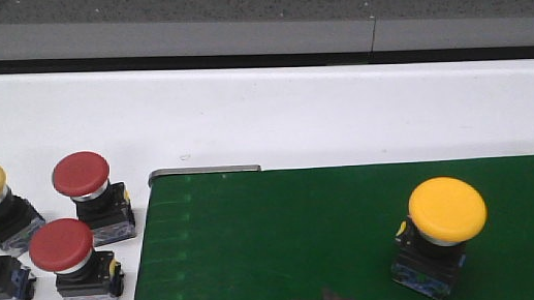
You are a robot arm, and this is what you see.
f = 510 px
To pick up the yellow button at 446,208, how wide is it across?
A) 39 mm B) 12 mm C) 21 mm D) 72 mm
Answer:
A
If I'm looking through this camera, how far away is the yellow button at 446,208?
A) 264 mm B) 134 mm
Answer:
A
